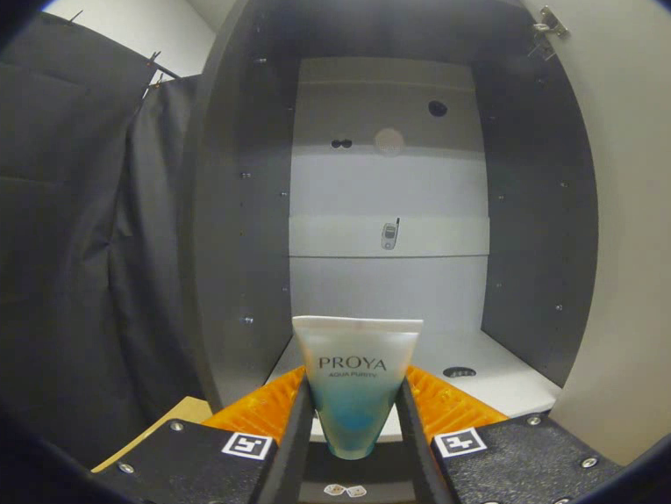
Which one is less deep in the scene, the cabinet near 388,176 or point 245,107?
Point 245,107.
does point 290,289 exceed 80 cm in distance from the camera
No.
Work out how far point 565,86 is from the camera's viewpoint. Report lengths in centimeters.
18.2 cm.
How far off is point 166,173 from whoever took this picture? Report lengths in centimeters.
80.6 cm.
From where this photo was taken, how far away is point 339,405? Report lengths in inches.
4.5 in.
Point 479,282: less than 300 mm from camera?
No.
